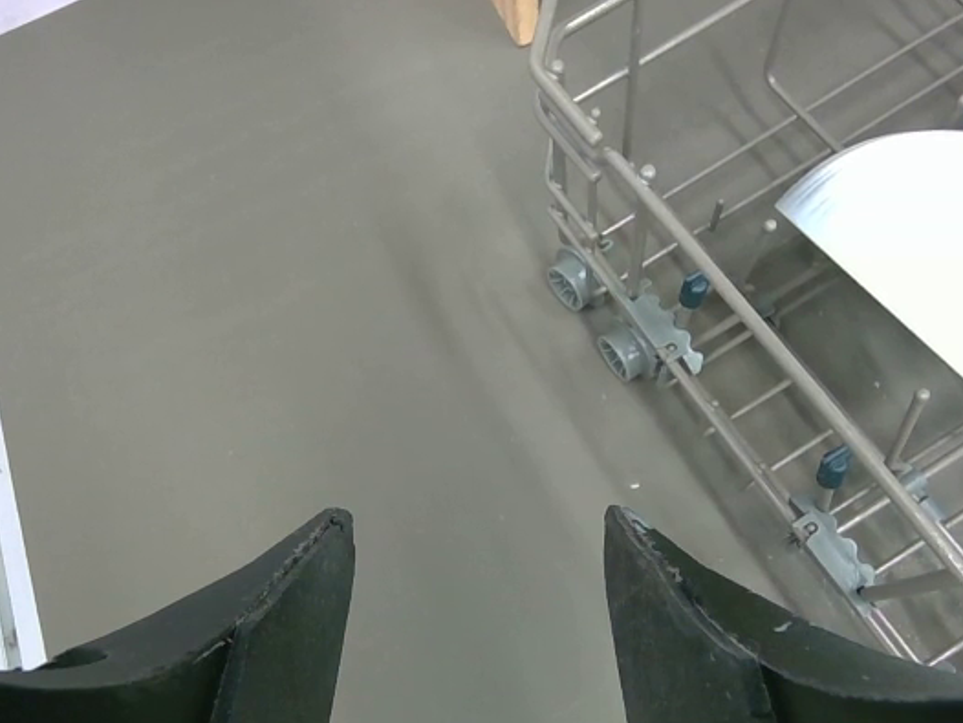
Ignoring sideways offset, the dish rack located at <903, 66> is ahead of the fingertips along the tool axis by 0.34 m.
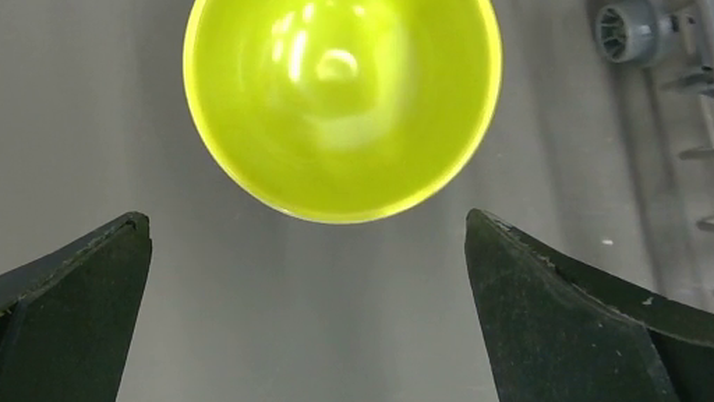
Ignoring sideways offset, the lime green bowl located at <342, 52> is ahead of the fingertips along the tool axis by 0.11 m.
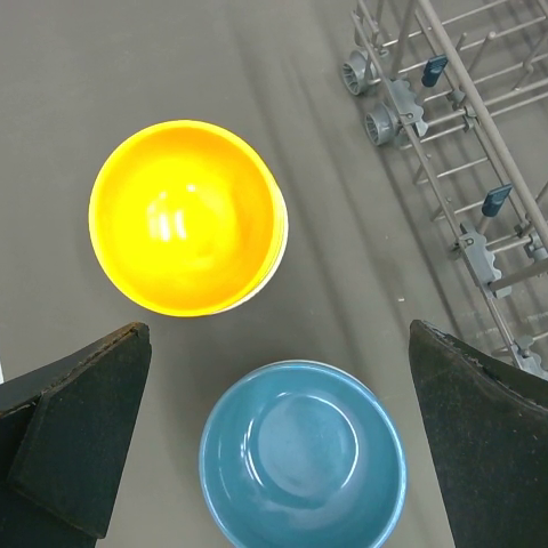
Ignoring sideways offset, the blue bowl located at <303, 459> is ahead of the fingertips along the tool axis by 0.01 m.
